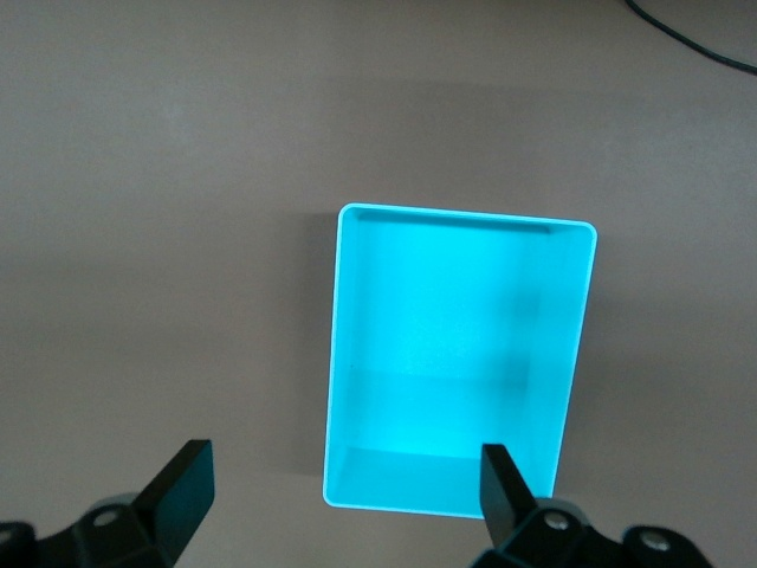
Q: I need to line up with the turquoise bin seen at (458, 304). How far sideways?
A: Roughly 10.4 cm right for the turquoise bin seen at (458, 304).
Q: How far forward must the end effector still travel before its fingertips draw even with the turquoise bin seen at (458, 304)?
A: 37.3 cm or so.
